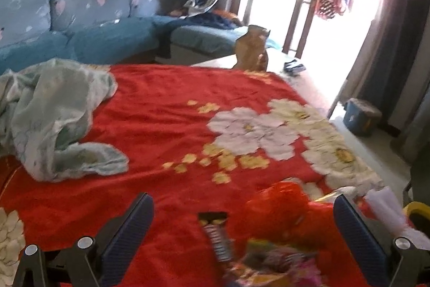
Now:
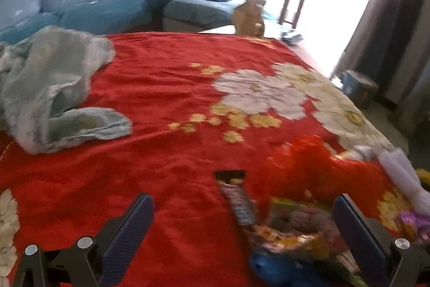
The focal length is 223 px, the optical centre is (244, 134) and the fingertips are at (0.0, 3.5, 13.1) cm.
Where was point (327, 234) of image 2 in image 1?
[293, 275]
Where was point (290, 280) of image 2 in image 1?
out of view
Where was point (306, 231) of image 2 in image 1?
[278, 270]
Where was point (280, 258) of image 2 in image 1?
out of view
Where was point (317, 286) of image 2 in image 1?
out of view
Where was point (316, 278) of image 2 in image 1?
out of view
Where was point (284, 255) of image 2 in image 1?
out of view
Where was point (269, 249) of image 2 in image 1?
[240, 284]
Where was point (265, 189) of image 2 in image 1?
[245, 229]
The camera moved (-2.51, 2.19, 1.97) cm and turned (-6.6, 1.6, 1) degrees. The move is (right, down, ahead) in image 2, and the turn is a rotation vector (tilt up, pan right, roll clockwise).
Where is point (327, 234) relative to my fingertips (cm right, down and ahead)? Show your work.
In image 1: (293, 275)
Lens distortion: large, but it has little effect on this depth
Without the rotation = (293, 275) rotated by (6.6, -1.6, -1) degrees = (286, 240)
Disparity in x = 286 - 327 = -41 px
Pixels from centre = 286 - 244 = 42 px
Depth = (focal length * move right - pixels from centre * move ahead) / disparity = (223 * (-2.51) - 42 * 1.97) / (-41) = (-559.73 - 82.74) / (-41) = -642.47 / (-41) = 15.7 cm
Right of the camera ~ 6.7 cm
Down from the camera ~ 8.0 cm
Offset = (right, down, depth) - fingertips = (6.7, 8.0, 15.7) - (0.0, 3.5, 13.1) = (6.7, 4.5, 2.6) cm
Between the fingers? no
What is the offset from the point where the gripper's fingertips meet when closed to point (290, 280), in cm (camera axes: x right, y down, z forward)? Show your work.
In image 1: out of view, so can't triangulate
Depth ~ 14.3 cm
Right of the camera ~ 3.6 cm
Down from the camera ~ 11.3 cm
Offset = (right, down, depth) - fingertips = (3.6, 11.3, 14.3) - (0.0, 3.5, 13.1) = (3.6, 7.8, 1.2) cm
Between the fingers? no
